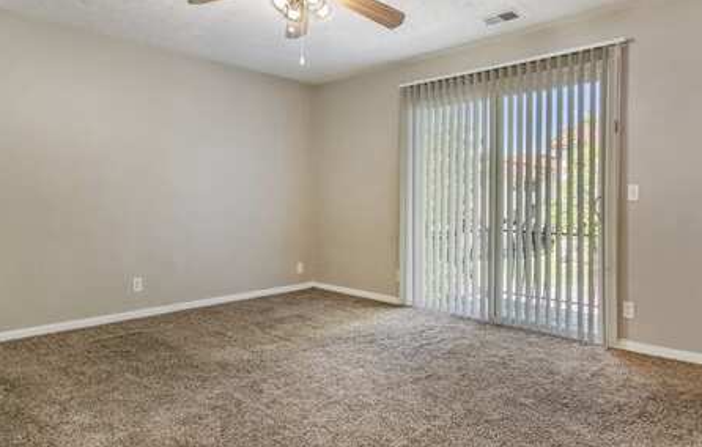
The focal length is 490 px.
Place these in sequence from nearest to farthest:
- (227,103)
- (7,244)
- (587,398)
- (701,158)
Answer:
1. (587,398)
2. (701,158)
3. (7,244)
4. (227,103)

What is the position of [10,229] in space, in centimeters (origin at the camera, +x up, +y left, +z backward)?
(-4, 271, -394)

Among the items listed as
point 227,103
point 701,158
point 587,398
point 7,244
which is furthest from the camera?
point 227,103

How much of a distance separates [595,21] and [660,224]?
1654mm

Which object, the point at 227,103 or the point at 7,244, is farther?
the point at 227,103

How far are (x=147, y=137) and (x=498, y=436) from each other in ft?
13.0

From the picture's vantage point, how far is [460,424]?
253 centimetres

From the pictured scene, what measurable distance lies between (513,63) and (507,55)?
0.46ft

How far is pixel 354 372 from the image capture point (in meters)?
3.26

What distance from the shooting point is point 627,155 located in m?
3.65

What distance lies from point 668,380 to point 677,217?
1125mm

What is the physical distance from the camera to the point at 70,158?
13.9 feet

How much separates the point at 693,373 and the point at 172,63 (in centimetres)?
502

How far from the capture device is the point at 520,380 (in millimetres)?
3109

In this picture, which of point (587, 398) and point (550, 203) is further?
point (550, 203)

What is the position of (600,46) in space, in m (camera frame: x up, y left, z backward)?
(1.38, -1.94, -3.71)

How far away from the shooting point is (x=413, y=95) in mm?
5086

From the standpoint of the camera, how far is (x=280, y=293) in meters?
5.81

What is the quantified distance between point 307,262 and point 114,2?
3.56m

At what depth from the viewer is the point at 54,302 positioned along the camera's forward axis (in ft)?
13.8

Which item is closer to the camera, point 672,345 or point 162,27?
point 672,345

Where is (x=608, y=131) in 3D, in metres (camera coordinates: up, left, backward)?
(0.71, -1.98, -3.70)

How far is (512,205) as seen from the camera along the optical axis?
428 centimetres
